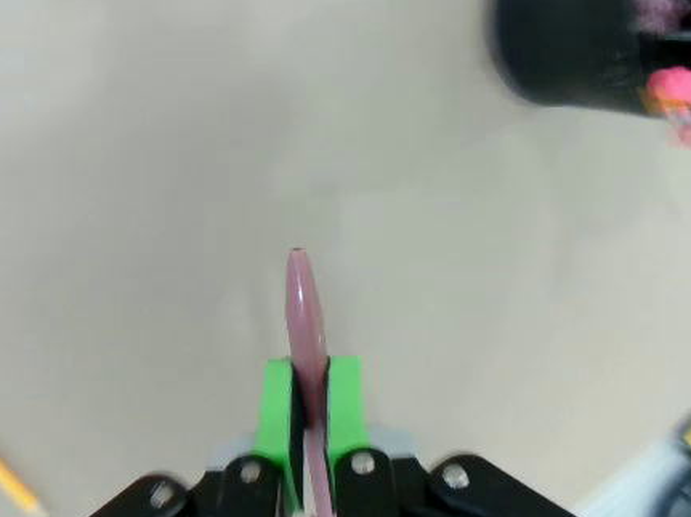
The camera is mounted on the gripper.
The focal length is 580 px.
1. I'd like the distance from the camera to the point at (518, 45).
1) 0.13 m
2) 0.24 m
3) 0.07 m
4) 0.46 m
2
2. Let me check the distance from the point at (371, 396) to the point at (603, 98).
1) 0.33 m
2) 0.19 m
2
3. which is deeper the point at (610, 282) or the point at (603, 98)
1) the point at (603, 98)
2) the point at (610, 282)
2
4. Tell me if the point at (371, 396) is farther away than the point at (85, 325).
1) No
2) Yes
2
